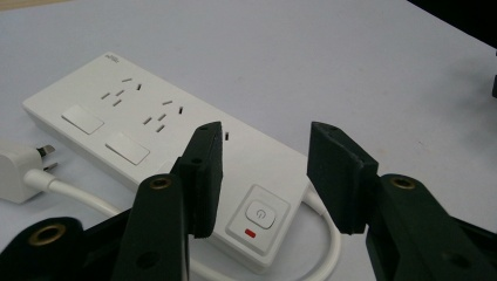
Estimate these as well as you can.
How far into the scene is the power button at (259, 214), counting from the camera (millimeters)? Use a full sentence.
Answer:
The depth of the power button at (259, 214) is 159 mm.
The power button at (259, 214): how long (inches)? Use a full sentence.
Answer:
Judging from the image, the power button at (259, 214) is about 0.7 in long.
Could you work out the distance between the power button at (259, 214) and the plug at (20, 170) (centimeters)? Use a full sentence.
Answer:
Between the power button at (259, 214) and the plug at (20, 170), the distance is 14.8 cm.
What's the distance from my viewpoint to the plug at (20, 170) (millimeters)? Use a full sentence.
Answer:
The estimated depth of the plug at (20, 170) from the camera is 153 mm.
